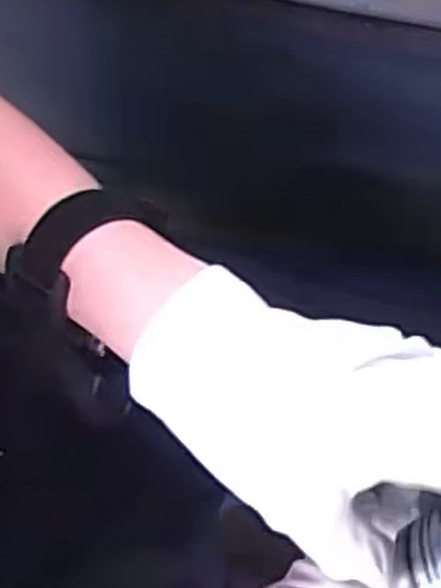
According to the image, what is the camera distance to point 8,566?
22.53 inches

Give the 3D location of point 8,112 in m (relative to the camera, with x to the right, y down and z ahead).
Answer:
(-0.095, -0.082, 0.384)

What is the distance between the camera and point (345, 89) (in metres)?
0.625

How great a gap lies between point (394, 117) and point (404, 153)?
0.085m

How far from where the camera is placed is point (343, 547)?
12.17 inches

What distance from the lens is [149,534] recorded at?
0.586 metres

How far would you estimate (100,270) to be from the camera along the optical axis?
33.6 cm

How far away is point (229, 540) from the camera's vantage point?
0.581 meters

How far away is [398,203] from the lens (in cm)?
86.9

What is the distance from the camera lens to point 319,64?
58.4cm

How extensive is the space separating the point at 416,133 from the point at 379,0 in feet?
0.704

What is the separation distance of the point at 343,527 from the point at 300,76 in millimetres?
400

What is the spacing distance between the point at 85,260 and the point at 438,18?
0.919 feet

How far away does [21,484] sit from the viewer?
587 millimetres

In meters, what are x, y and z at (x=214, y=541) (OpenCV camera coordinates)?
(-0.003, 0.167, 0.582)

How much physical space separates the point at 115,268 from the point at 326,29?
0.264 meters

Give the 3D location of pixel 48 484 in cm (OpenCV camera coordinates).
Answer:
(-11.5, 12.8, 58.9)
